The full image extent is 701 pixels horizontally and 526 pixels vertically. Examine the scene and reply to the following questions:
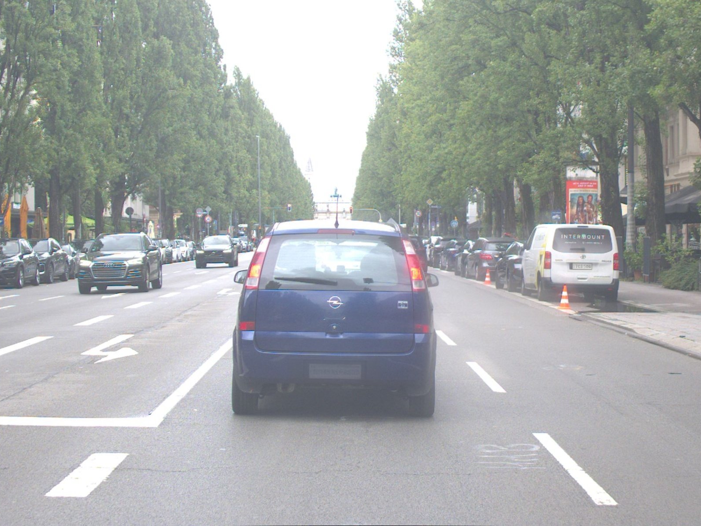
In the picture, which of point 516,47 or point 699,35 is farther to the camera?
point 516,47

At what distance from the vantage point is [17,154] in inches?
2812

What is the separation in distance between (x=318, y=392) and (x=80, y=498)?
2.99 metres

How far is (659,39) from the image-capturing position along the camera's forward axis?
132 feet

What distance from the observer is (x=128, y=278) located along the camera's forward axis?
40928mm

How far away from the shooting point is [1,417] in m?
12.2

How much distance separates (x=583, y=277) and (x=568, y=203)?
34.2 meters

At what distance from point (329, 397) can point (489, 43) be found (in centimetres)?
5925

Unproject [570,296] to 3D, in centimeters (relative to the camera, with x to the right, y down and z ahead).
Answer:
(524, 79, 3572)

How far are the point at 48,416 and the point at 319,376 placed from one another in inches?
102

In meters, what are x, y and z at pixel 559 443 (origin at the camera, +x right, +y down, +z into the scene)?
(1.56, 1.34, 11.21)

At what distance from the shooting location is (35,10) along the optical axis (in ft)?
227

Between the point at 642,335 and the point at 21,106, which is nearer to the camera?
the point at 642,335

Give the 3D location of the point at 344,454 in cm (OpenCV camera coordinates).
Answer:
(-5, 133, 1047)

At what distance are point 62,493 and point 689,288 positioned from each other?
110ft

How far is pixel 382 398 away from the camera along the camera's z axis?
37.7ft

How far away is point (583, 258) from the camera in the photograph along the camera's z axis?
35.2 meters

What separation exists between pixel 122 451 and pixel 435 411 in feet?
8.38

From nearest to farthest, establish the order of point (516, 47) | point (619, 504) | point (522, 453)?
point (619, 504)
point (522, 453)
point (516, 47)

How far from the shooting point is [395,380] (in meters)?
11.4

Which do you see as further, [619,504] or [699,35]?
[699,35]

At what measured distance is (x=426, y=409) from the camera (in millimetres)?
11681

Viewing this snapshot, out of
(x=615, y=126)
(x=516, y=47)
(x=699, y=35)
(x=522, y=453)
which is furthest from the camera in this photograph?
(x=516, y=47)
